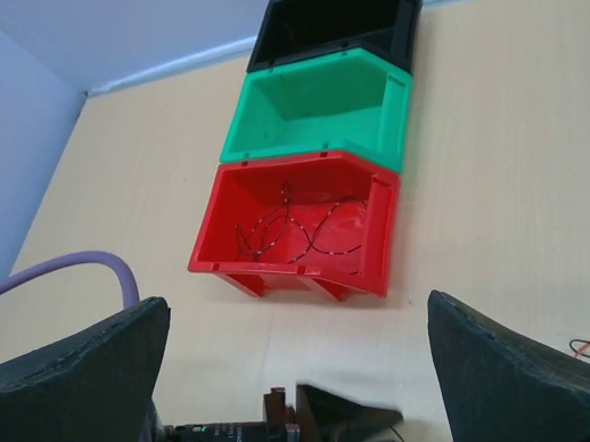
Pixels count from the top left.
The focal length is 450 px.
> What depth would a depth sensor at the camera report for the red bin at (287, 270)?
372 millimeters
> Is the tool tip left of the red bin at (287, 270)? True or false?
False
